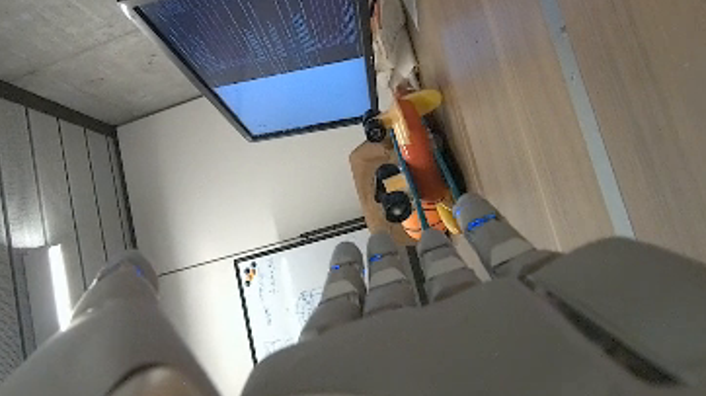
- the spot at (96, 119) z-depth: 7.2 ft.
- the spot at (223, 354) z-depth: 7.1 ft.
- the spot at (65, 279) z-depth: 5.3 ft.
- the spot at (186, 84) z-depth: 7.1 ft.
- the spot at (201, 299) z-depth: 7.3 ft.
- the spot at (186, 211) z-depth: 7.6 ft.
